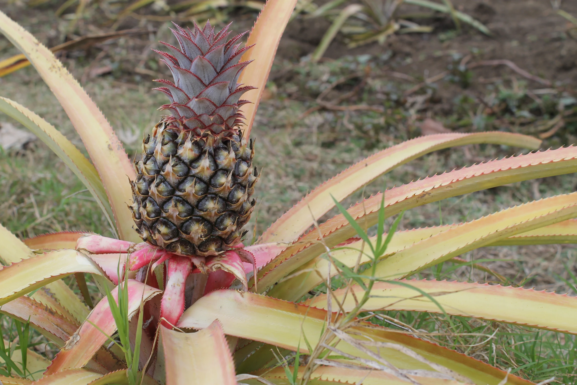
47 millimeters: is the pineapple wider than that?
(A) Yes
(B) No
A
How wide is the pineapple crown where the fingers would close on it?
(A) 86 millimeters
(B) 374 millimeters
(C) 180 millimeters
A
How long is the pineapple, as best you can tell?
(A) 204 millimeters
(B) 97 millimeters
(C) 430 millimeters
A
Give the depth of the pink leaf at (95,336) relative to the camera.
(A) 121 millimeters
(B) 250 millimeters
(C) 520 millimeters
(D) 58 millimeters
C
